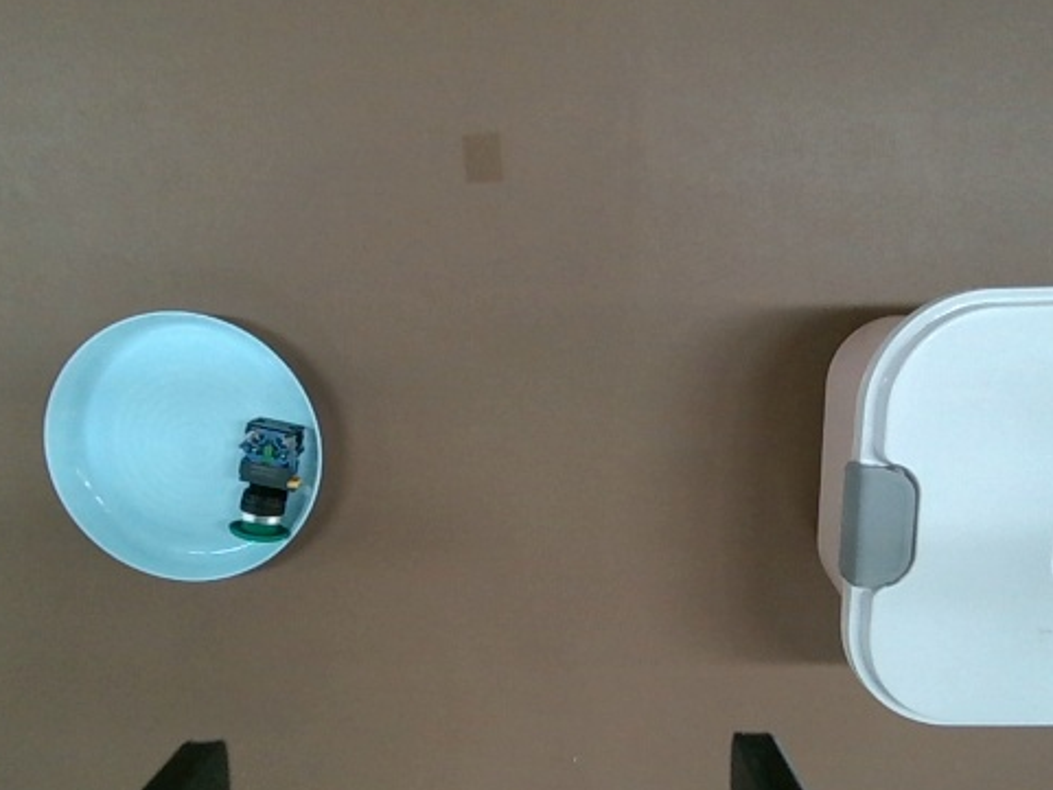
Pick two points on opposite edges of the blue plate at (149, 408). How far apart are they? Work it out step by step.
Physical size: about 18.2 cm
Edges: (182, 314), (182, 578)
Apparent size = 578 - 314 = 264 px
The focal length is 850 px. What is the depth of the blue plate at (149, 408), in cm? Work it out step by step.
Depth = focal length * physical size / apparent size = 850 * 18.2 / 264 = 58.6 cm
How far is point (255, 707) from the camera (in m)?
0.623
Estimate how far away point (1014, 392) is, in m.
0.417
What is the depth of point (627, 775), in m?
0.635
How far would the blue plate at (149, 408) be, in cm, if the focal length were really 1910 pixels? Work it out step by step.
Depth = focal length * physical size / apparent size = 1910 * 18.2 / 264 = 131.7 cm
